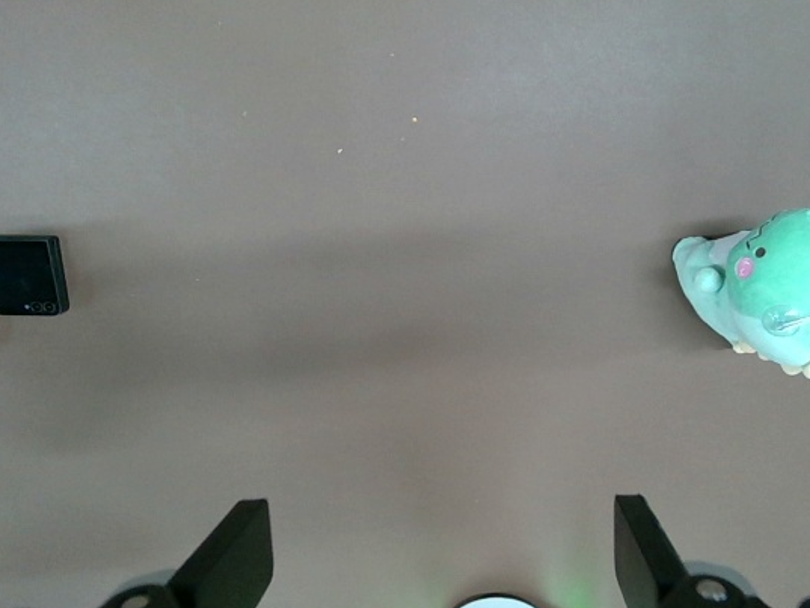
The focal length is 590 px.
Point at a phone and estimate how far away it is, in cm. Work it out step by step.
Pixel: (29, 275)
Opposite edges: (32, 236), (32, 316)
Size in the image = 316 - 236 = 80 px
True size ≈ 8.7 cm
Depth = focal length * true size / size in the image = 590 * 8.7 / 80 = 64.2 cm
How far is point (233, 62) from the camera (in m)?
0.557
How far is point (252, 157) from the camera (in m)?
0.580
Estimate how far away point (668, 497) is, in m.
0.671
